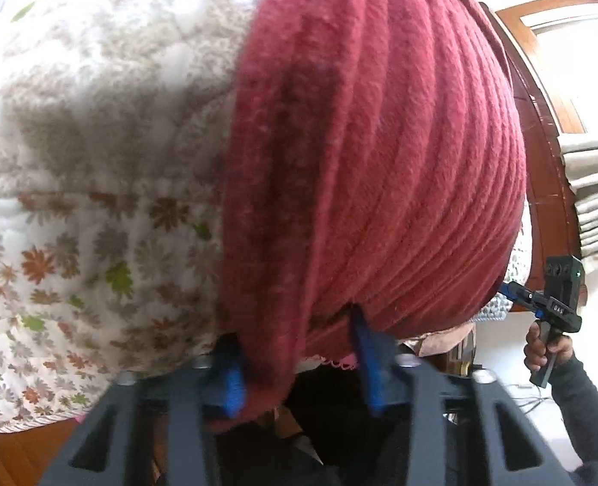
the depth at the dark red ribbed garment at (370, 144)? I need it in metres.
about 0.071 metres
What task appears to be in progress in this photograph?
Handling or folding fabric
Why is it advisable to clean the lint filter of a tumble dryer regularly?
Regular cleaning maintains good airflow and reduces the risk of fire.
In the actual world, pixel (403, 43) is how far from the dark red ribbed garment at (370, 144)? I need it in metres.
about 0.041 metres
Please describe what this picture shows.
A dark gripper in the foreground is at the edge of a red ribbed fabric lying over a leaf-patterned quilted cover, while a hand at the right holds another dark handheld device.
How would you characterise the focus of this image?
The image is somewhat soft, and the gripper jaws nearest the camera are noticeably blurred.
